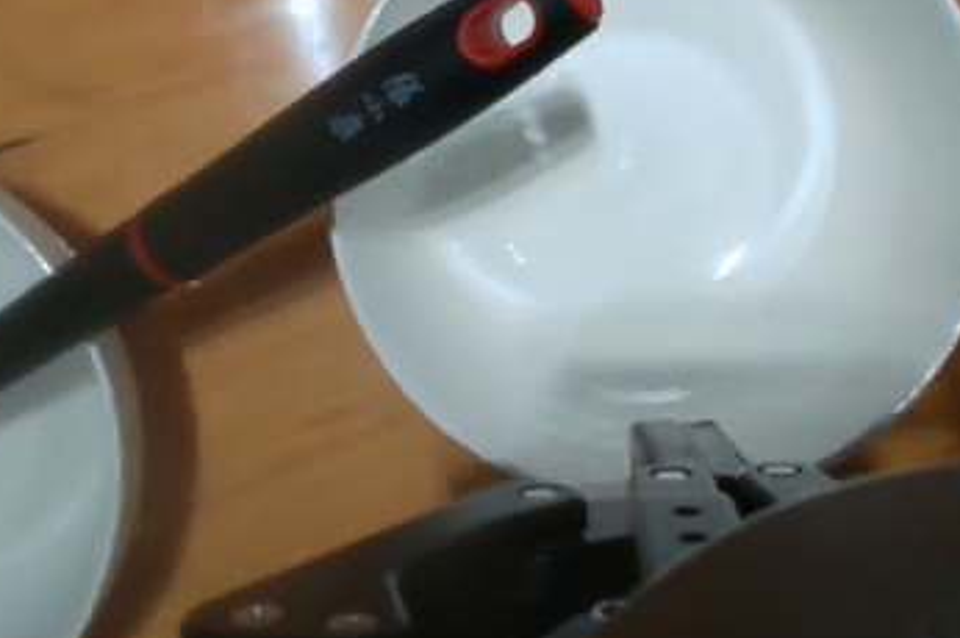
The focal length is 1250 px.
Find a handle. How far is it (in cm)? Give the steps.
Pixel: (425, 79)
Opposite edges: (208, 168), (255, 243)
Span in the image = √((255 − 208)² + (243 − 168)²) = 89 px
True span ≈ 2.1 cm
Distance = focal length × true span / span in the image = 1250 × 2.1 / 89 = 29.5 cm
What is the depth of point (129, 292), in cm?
31.4
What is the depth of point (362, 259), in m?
0.355
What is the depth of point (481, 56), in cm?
26.7
